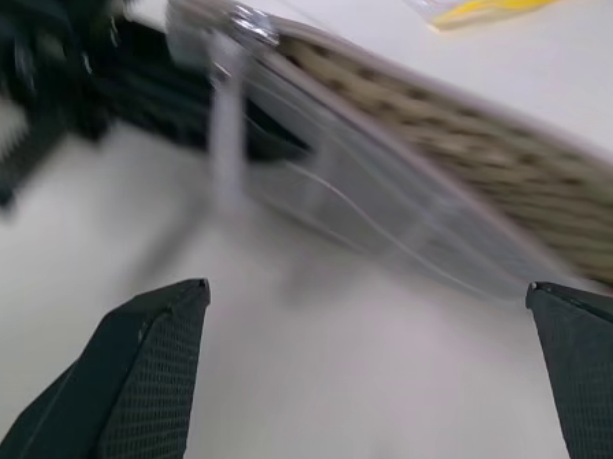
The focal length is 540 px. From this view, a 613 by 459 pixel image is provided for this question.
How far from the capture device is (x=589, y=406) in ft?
0.25

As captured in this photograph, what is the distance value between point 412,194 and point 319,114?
1.62 inches

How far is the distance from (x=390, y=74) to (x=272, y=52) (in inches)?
1.29

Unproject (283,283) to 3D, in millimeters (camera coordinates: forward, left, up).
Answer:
(226, 9, -23)

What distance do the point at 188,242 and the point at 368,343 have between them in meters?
0.09

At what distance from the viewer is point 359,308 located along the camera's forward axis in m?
0.22

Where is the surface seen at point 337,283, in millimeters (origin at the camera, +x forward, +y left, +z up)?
(229, -13, -23)

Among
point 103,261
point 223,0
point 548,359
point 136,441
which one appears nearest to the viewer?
point 136,441

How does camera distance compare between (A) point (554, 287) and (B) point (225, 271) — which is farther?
(B) point (225, 271)

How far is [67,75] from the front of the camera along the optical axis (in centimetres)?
17.3

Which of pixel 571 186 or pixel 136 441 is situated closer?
pixel 136 441

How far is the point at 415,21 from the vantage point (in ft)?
1.25

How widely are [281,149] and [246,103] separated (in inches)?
0.86

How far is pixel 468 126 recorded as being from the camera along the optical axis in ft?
0.51

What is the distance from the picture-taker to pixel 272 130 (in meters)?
0.17

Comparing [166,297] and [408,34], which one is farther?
[408,34]

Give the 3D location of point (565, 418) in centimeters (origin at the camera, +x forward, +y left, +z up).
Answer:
(8.3, -4.1, -3.0)

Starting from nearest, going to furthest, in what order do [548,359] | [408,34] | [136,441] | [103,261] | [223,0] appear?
[136,441]
[548,359]
[223,0]
[103,261]
[408,34]

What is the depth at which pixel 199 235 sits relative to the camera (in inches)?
9.18

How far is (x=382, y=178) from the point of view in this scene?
173 millimetres

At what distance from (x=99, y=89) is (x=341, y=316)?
12.2cm

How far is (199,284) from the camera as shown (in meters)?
0.10

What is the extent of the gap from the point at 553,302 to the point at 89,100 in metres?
0.16
